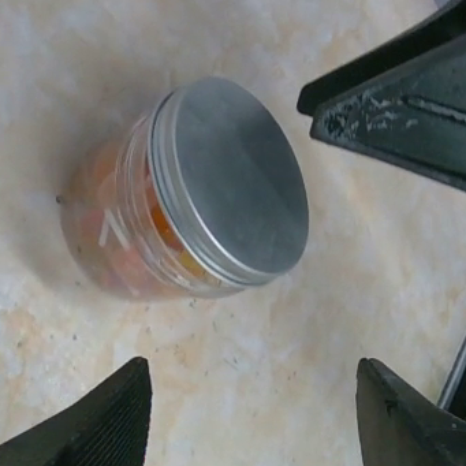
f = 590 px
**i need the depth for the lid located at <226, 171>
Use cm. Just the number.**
22.4

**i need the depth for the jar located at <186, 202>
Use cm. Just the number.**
20.6

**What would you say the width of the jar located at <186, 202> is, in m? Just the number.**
0.104

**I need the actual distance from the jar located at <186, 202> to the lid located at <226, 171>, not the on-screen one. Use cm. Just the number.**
2.7

